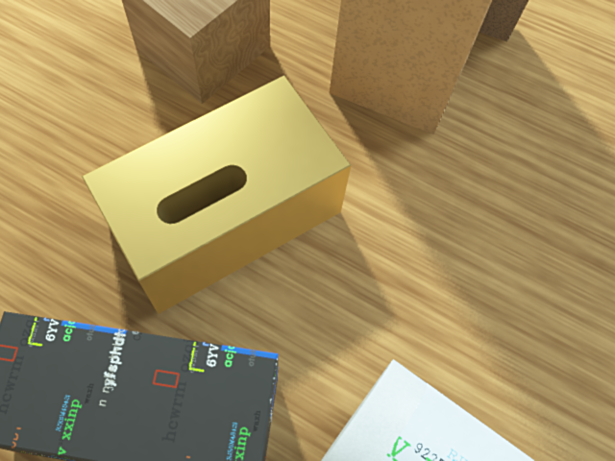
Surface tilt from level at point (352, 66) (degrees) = 90 degrees
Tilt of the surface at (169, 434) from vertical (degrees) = 90 degrees
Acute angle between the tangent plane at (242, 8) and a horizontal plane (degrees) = 90 degrees
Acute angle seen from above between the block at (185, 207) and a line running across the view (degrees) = 32 degrees
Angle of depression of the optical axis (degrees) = 66 degrees
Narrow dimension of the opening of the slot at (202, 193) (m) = 0.013 meters
